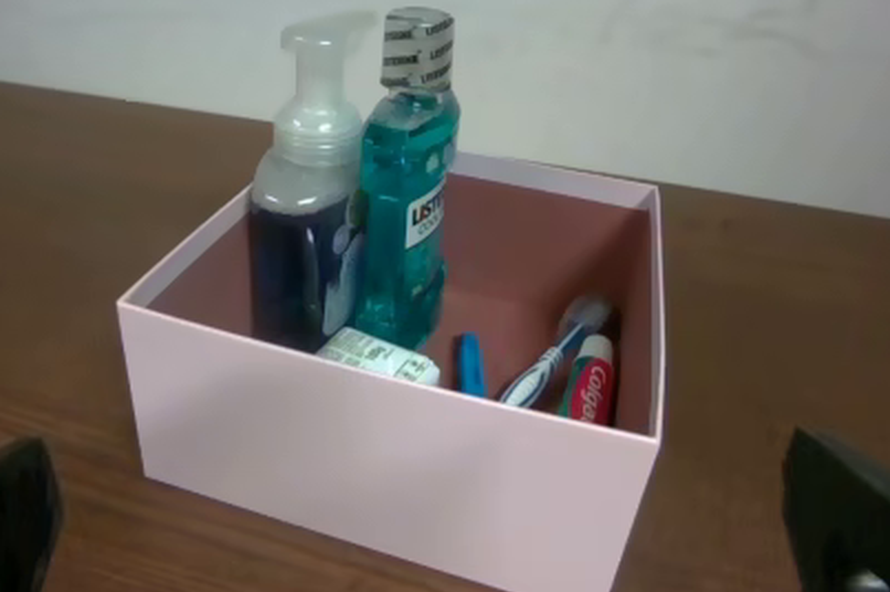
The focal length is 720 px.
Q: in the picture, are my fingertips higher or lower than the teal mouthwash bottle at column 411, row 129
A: The fingertips are lower in the picture.
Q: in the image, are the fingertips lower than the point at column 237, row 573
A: No.
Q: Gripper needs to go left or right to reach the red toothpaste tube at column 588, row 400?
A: Right, that's it.
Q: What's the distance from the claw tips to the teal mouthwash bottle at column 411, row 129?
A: The teal mouthwash bottle at column 411, row 129 is 23.1 centimetres away.
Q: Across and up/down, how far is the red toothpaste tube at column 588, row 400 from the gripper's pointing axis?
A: Shift 8.8 centimetres right and 15.2 centimetres down.
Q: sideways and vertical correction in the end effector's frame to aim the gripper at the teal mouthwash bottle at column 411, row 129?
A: Shift 0.3 centimetres right and 2.6 centimetres down.
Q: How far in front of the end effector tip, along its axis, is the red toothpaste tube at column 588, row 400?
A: 20.3 centimetres ahead.
